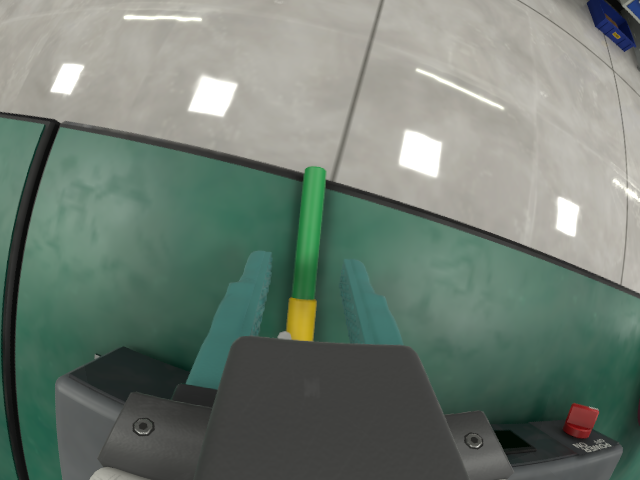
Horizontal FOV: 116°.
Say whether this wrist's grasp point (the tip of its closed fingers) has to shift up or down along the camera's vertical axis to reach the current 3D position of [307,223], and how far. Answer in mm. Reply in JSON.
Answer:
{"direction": "up", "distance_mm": 26}

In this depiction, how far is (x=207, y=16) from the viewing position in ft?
3.288

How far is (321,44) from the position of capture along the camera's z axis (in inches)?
40.58

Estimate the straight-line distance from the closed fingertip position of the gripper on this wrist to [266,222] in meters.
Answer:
0.050

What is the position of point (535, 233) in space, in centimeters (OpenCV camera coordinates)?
(86.5, -2.6, 106.1)

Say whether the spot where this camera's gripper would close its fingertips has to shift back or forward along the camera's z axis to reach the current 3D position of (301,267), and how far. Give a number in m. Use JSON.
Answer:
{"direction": "forward", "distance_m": 0.020}

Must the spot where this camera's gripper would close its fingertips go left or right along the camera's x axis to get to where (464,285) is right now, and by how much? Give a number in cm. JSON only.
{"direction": "right", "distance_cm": 11.2}

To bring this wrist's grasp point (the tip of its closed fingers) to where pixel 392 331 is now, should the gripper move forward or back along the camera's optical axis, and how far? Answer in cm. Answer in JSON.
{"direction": "back", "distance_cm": 6.1}

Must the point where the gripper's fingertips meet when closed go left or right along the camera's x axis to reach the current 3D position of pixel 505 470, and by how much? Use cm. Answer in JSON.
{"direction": "right", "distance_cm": 4.5}

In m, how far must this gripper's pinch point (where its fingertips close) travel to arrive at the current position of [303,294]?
0.025

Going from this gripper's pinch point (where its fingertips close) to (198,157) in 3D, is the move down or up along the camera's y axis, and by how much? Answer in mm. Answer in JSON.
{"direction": "up", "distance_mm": 72}

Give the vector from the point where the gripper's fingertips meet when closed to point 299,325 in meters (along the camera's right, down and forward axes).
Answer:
(-0.005, 0.035, 0.015)

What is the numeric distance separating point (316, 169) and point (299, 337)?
4.05 inches

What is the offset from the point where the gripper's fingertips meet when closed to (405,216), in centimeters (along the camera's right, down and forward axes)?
(6.6, -3.2, 4.1)

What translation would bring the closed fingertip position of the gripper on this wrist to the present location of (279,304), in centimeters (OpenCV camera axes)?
(-1.9, 2.6, 3.0)

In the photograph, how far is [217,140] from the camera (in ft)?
3.208

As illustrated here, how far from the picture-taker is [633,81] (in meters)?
1.244

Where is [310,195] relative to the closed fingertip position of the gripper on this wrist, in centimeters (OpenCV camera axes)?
(0.2, -4.3, 2.3)
